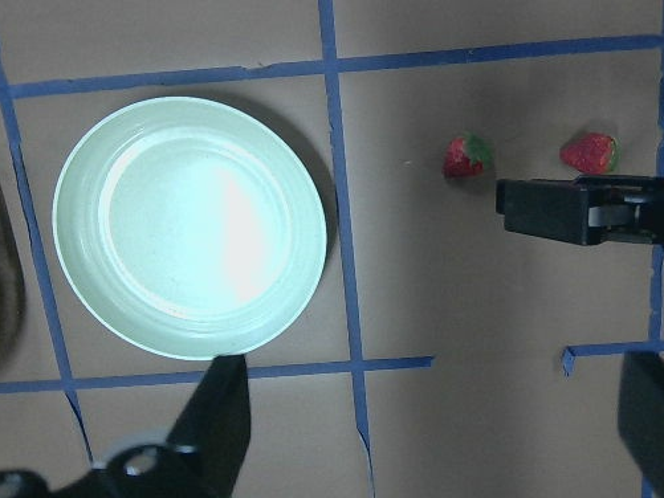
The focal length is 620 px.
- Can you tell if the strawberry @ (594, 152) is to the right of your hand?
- Yes.
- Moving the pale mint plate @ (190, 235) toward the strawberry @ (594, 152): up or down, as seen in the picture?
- Up.
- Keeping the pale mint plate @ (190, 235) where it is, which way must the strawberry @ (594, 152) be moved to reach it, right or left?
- Left.
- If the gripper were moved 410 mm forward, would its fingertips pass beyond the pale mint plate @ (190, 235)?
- Yes.
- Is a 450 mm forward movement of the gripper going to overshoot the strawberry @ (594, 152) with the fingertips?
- Yes.
